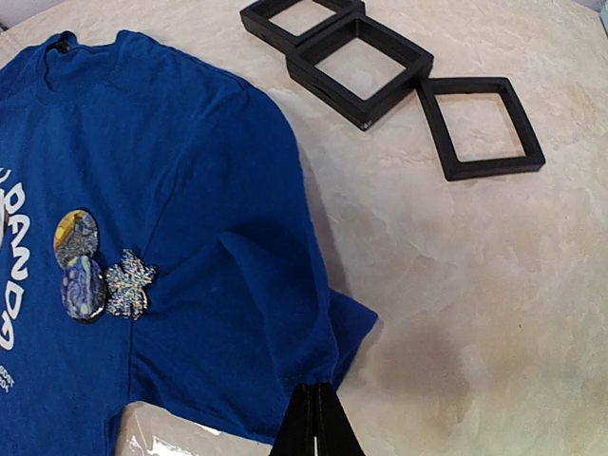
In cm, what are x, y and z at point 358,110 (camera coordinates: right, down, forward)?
(2.9, -6.6, 17.2)

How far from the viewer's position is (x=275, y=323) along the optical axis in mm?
147

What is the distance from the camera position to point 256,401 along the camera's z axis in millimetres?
147

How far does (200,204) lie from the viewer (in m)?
0.179

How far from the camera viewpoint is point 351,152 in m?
0.183

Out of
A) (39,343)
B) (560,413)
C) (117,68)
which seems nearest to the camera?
(560,413)

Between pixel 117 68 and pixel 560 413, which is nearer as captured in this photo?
pixel 560 413

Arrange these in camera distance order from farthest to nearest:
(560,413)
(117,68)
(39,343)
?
(117,68), (39,343), (560,413)

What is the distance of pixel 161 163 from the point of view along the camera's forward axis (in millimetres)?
191

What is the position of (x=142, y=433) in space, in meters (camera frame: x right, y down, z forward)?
(-0.097, 0.122, 0.148)

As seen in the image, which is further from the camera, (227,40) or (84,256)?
(227,40)

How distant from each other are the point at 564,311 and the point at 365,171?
0.479 ft

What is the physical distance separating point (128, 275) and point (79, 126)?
0.144 meters

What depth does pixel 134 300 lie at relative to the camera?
167 millimetres

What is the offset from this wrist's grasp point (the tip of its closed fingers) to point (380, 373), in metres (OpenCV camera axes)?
(0.036, 0.020, 0.054)

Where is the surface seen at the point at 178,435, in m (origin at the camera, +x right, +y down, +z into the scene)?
(-0.072, 0.117, 0.147)

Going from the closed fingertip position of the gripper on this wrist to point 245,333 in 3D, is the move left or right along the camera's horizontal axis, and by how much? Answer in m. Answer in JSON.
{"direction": "left", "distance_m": 0.032}

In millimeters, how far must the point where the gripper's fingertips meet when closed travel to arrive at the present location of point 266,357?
65

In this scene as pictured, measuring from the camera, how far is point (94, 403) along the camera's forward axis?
0.501 ft

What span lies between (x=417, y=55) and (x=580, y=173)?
5.41 inches

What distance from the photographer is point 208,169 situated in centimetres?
18.3

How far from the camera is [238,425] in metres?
0.143

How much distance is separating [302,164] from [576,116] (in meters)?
0.211

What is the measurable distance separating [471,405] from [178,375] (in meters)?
0.157

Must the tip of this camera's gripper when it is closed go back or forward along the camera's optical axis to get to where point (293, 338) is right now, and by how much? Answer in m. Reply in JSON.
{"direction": "forward", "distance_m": 0.050}

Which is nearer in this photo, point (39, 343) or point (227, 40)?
point (39, 343)

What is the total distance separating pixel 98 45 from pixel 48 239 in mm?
213
